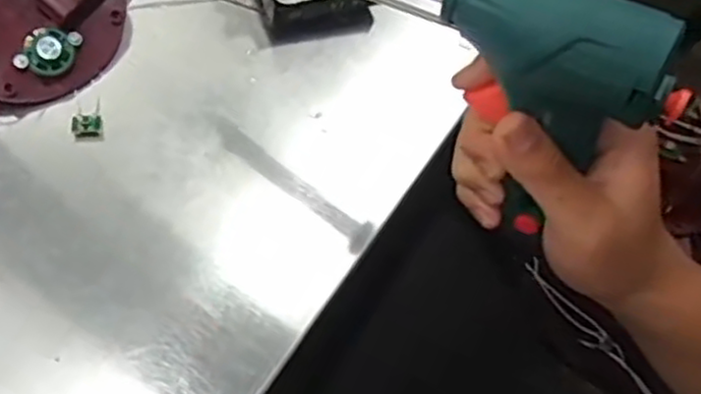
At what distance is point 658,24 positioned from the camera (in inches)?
11.12

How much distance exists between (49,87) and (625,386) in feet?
1.524

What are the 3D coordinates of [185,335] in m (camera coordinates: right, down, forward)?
(-0.140, 0.115, 0.589)

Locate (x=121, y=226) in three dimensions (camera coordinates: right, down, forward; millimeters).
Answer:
(-191, 24, 573)

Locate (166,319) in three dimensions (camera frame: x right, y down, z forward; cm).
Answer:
(-15.6, 10.2, 58.6)

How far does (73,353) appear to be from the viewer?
1.855 feet

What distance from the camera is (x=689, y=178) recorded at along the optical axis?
2.633ft

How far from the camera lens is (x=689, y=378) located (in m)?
0.413

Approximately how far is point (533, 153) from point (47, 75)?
26.6cm

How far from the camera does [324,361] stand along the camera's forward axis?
0.592m

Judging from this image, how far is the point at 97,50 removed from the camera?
0.408m

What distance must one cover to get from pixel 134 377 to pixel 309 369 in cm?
14.4

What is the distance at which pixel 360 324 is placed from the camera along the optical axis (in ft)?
1.943

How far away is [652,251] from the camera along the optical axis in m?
0.366

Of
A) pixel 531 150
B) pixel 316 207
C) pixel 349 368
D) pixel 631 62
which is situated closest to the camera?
pixel 631 62

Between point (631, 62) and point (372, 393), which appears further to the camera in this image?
point (372, 393)

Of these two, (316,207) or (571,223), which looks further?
(316,207)

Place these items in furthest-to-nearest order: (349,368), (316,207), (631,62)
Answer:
(349,368) → (316,207) → (631,62)

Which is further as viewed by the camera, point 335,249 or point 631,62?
point 335,249

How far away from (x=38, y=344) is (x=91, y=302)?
0.054m

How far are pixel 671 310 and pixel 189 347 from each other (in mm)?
363

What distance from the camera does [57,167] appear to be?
1.795ft

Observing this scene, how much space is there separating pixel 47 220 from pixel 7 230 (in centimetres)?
3.3
